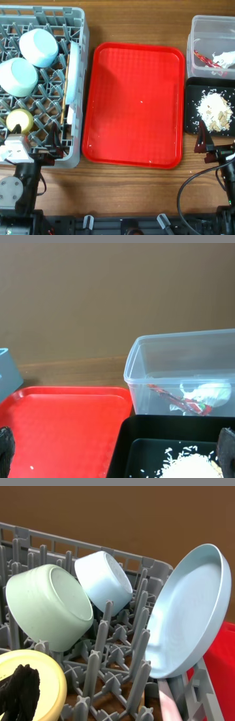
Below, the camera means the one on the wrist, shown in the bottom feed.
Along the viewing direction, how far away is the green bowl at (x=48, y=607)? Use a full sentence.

In this image, the depth of the green bowl at (x=48, y=607) is roughly 22.9 cm.

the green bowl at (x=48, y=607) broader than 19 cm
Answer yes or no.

no

